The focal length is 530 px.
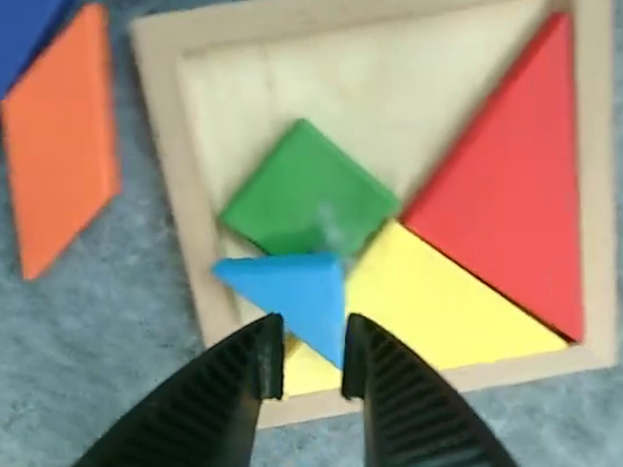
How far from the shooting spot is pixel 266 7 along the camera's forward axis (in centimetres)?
13.2

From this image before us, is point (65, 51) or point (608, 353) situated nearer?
point (65, 51)

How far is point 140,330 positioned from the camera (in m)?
0.162

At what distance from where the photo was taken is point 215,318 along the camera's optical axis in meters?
0.154

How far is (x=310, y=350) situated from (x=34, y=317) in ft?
0.273

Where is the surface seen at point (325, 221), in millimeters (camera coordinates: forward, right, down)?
(146, 4, -3)

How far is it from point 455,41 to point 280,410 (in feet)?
0.384

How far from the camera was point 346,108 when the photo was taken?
0.475 feet

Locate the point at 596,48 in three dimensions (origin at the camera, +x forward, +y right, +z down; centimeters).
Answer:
(13.7, 7.5, -4.8)

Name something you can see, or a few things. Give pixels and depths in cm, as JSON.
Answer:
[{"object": "light blue triangle", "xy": [290, 290], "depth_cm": 14.4}, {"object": "yellow triangle", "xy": [448, 300], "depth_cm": 15.3}, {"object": "red triangle", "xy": [513, 185], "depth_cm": 14.5}, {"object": "green square", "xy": [307, 203], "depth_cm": 14.4}]

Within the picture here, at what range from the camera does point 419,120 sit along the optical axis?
0.478ft

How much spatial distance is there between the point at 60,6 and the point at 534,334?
156mm

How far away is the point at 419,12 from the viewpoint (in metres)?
0.134

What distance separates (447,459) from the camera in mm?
82

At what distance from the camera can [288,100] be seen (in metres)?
0.144

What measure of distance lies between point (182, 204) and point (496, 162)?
87mm

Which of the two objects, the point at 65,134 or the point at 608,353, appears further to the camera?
the point at 608,353
